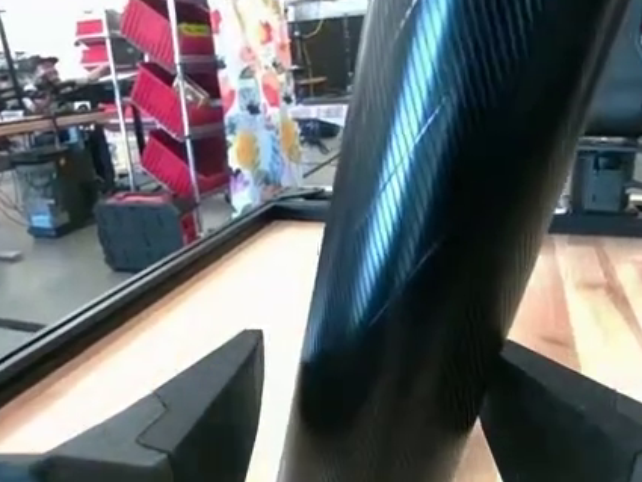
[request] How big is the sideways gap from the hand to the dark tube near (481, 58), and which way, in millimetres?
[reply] 12mm right.
